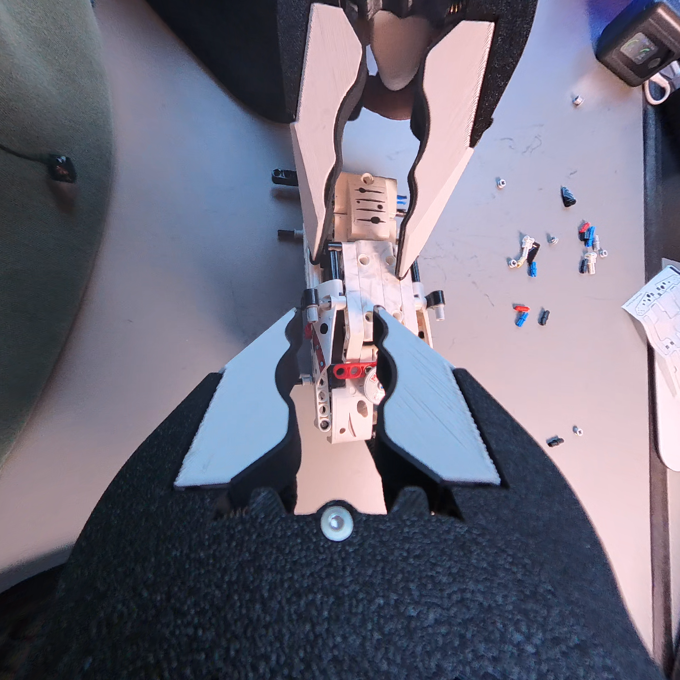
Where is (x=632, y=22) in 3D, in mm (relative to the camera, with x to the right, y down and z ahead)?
(318, -345, 310)

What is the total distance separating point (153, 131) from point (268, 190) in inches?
3.48

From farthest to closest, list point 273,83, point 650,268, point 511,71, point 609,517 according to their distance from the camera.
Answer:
1. point 650,268
2. point 609,517
3. point 273,83
4. point 511,71

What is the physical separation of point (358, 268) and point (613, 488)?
1.231 ft

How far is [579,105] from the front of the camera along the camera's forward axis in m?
0.334

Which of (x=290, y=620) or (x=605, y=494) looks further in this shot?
(x=605, y=494)

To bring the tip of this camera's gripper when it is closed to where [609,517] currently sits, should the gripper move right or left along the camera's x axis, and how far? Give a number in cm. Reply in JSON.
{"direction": "right", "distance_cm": 28.3}

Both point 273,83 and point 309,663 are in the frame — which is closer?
point 309,663

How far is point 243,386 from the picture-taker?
0.087 meters

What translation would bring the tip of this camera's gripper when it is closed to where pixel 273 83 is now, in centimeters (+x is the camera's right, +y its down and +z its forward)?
(-5.1, -18.4, 6.8)

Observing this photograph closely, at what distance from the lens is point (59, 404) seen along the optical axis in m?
0.183

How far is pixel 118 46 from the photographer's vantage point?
207 mm

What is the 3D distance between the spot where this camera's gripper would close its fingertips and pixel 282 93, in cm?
19.7

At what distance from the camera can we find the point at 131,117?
20.6cm

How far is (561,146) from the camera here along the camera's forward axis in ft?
1.055

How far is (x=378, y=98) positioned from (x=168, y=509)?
21.9 centimetres

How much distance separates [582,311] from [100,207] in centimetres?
44.6

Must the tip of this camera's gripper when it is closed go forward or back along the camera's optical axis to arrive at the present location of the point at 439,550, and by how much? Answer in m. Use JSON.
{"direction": "back", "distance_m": 0.104}

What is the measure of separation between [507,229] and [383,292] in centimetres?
21.8

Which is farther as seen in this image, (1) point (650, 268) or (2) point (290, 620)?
(1) point (650, 268)

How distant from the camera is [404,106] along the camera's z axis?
6.66 inches

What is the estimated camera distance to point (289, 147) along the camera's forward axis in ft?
0.778

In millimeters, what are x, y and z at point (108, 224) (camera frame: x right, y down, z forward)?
(-161, -80, 198)

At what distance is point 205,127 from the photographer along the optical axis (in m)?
0.220

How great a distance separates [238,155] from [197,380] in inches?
6.98

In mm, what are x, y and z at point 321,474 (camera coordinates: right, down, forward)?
(-14, 106, 225)

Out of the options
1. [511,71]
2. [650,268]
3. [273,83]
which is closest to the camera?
[511,71]
